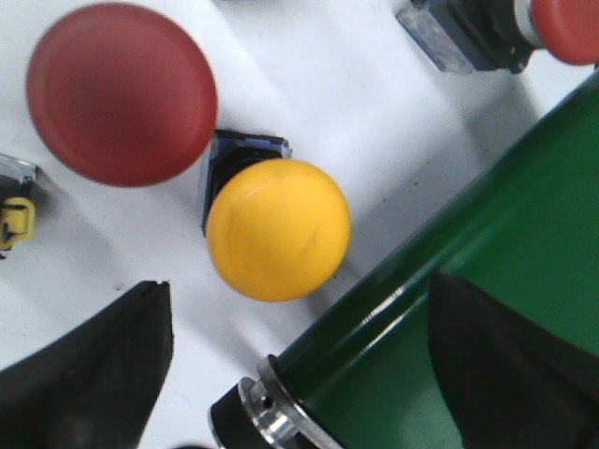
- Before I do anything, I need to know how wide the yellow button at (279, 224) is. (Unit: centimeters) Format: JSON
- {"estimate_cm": 3.7}
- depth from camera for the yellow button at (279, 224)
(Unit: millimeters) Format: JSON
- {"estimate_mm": 115}
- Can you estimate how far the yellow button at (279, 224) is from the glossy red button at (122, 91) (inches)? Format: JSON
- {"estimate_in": 1.8}
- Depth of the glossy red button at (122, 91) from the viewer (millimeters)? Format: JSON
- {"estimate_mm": 95}
